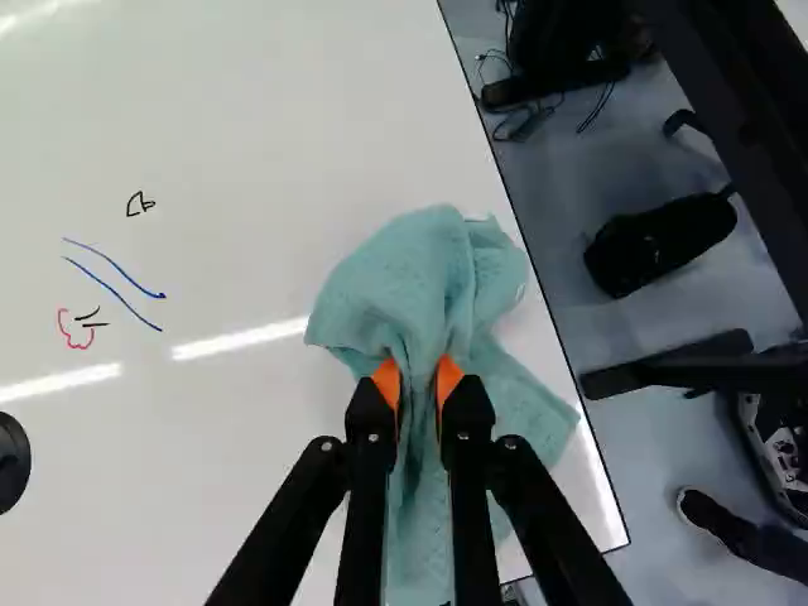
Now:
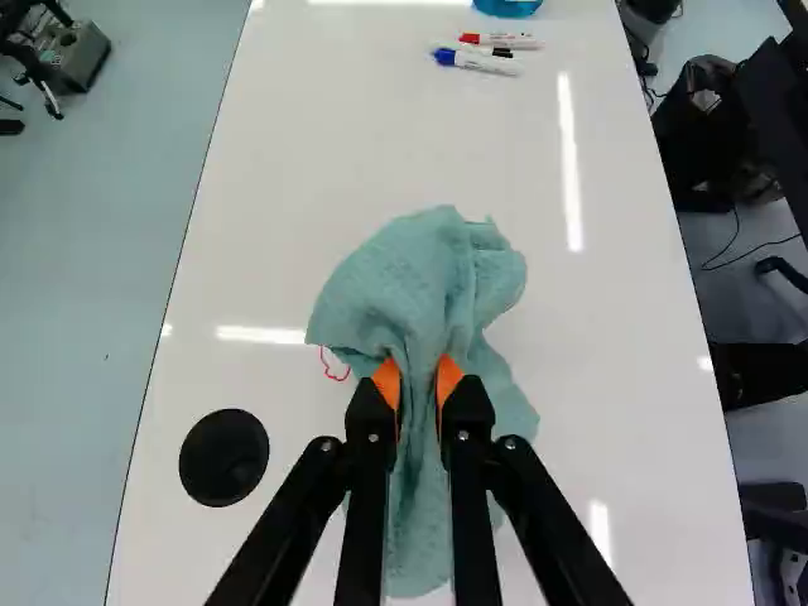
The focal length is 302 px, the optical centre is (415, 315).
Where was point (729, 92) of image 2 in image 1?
out of view
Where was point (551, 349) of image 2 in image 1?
[325, 241]
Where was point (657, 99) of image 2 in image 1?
out of view
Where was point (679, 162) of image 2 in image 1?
[560, 31]
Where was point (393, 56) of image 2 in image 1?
out of view
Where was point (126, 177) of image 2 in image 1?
out of view
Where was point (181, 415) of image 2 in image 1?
out of view
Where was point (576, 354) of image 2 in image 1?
[355, 238]
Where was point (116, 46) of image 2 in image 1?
out of view
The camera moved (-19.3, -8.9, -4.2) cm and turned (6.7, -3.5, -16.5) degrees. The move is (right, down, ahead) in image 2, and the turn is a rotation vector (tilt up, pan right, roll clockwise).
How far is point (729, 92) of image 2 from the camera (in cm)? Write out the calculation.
In image 1: out of view, so can't triangulate
Depth ≈ 88.9 cm
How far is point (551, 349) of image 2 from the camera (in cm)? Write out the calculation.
In image 1: (325, 241)
Lens distortion: small
With the camera's turn undone = (325, 241) rotated by (-6.7, 3.5, 16.5) degrees = (365, 259)
Disparity in x = 365 - 551 = -186 px
Pixels from centre = 365 - 415 = -50 px
Depth = (focal length × move right - pixels from centre × move ahead) / disparity = (302 × (-19.3) - (-50) × (-4.2)) / (-186) = (-5828.6 - 210) / (-186) = -6038.6 / (-186) = 32.5 cm
